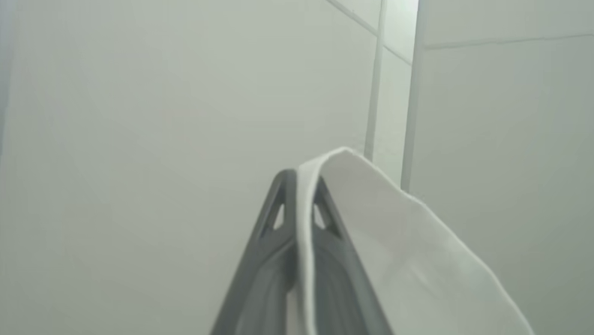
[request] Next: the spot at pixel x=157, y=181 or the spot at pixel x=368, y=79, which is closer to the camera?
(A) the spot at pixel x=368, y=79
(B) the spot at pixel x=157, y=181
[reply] B
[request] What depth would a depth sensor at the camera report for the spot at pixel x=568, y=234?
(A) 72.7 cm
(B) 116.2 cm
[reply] A
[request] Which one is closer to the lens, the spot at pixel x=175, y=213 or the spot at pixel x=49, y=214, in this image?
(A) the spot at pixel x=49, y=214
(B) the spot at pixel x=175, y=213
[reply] A
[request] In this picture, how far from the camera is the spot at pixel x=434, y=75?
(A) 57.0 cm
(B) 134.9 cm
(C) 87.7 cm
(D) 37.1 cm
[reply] C
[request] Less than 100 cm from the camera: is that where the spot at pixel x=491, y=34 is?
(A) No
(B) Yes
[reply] B
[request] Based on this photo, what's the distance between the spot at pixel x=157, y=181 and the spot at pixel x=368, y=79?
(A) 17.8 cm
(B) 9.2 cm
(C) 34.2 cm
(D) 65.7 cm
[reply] D
